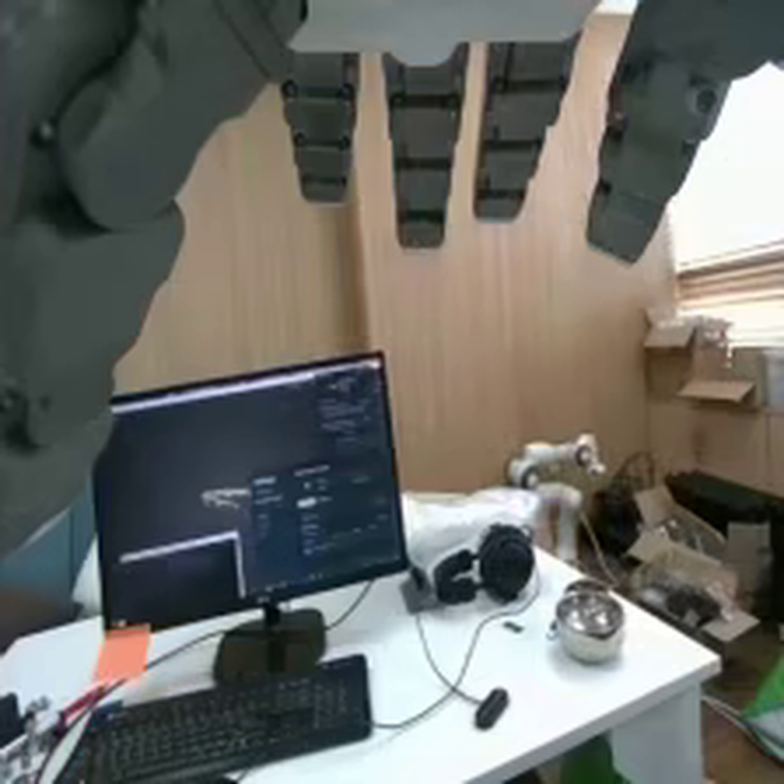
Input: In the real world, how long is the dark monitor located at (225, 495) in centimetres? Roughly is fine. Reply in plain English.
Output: About 53cm, I think.
